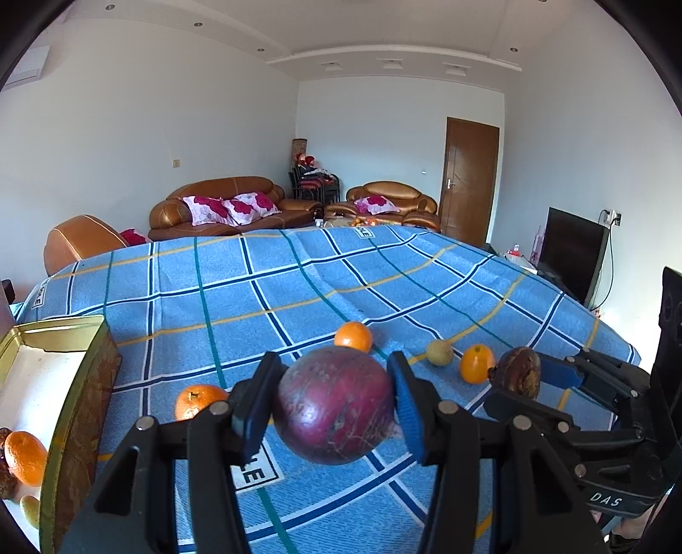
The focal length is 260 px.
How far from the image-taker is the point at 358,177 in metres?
3.990

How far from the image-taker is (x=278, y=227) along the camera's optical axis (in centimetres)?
268.7

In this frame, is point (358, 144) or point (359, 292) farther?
point (358, 144)

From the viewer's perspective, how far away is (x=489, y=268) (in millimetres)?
392

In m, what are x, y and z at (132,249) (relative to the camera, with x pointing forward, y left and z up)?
(0.330, 0.328, 0.068)

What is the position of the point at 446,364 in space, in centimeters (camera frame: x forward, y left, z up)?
(23.7, -11.4, -7.3)

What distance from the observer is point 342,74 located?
3.260 m

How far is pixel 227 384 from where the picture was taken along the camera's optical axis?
0.208m

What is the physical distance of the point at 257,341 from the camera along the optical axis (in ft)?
0.876

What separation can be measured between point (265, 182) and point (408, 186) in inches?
81.13

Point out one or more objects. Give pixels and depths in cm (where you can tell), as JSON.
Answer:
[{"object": "dark purple round fruit", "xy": [334, 405], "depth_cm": 8.3}, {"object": "gold tin", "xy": [72, 405]}, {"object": "small yellow-green fruit", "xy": [439, 351], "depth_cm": 23.9}, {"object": "blue checked cloth", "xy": [255, 298], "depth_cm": 34.3}, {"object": "orange", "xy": [25, 456]}, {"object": "black TV", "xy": [571, 251]}]

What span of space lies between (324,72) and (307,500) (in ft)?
15.908

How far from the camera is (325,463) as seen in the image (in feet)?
0.278

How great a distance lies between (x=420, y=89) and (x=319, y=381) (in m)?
4.652

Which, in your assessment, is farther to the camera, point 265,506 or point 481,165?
point 481,165

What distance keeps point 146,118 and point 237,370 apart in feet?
9.391

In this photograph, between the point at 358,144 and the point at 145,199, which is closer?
the point at 145,199

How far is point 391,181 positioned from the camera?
3.630 meters
